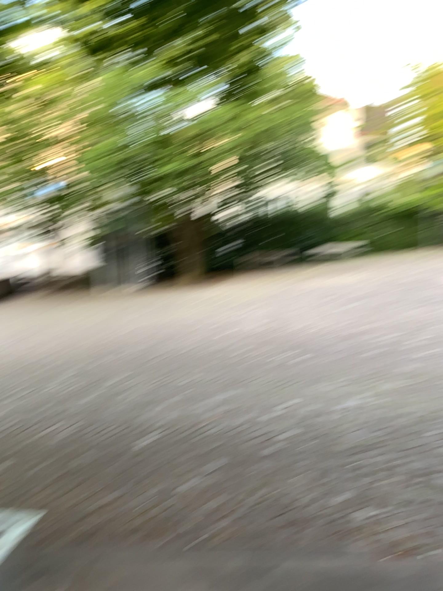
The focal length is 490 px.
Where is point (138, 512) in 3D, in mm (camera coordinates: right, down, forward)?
(-530, 1381, 3107)

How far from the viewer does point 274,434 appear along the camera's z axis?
13.6 ft

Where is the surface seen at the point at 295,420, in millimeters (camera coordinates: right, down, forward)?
(654, 1133, 4410)

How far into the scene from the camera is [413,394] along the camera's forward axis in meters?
4.67

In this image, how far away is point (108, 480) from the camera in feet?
11.9

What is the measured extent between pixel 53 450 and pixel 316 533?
257cm

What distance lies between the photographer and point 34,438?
15.4 ft

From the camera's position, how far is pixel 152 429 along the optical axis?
457cm

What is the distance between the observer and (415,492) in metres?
3.10

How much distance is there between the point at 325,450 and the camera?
148 inches

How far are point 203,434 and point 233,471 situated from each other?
2.57 feet

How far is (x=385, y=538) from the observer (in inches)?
104

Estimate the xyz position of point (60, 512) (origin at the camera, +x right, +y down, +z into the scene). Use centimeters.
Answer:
(-105, 141, 318)

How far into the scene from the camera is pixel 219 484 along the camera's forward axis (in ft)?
11.2

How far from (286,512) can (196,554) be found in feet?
2.19
